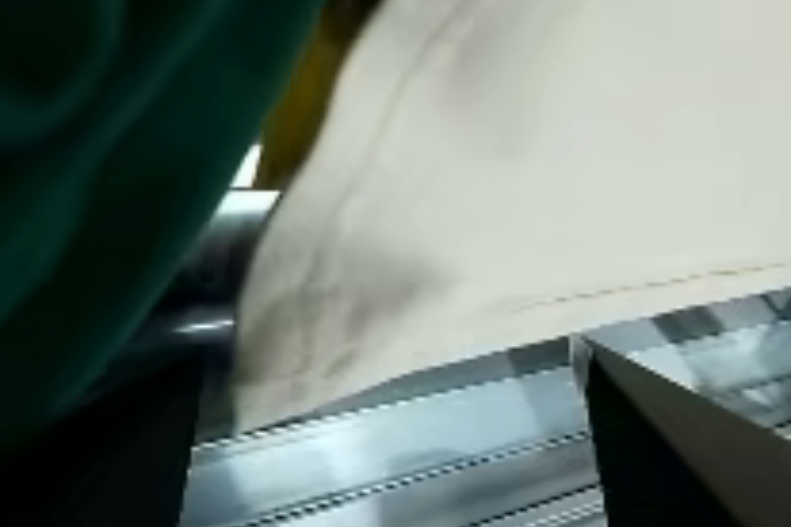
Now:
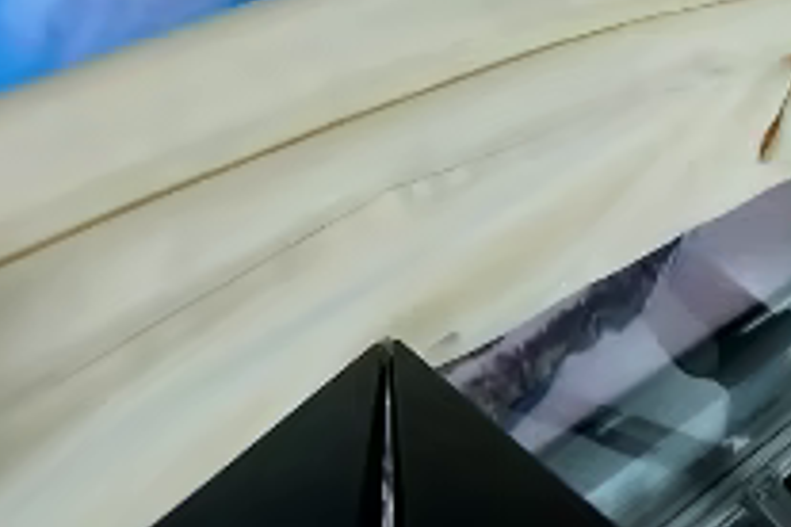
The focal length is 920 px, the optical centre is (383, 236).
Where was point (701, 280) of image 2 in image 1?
out of view
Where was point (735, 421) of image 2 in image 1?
out of view
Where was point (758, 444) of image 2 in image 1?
out of view
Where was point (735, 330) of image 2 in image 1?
out of view
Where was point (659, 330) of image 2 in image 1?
out of view
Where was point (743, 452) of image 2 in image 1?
out of view
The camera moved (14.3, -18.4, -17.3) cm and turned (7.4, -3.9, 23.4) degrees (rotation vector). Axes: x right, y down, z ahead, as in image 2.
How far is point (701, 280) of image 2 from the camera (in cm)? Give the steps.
Match in image 1: out of view, so can't triangulate
Depth ~ 52.3 cm
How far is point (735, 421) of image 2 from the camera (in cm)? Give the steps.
Match in image 1: out of view, so can't triangulate
Depth ~ 61.5 cm
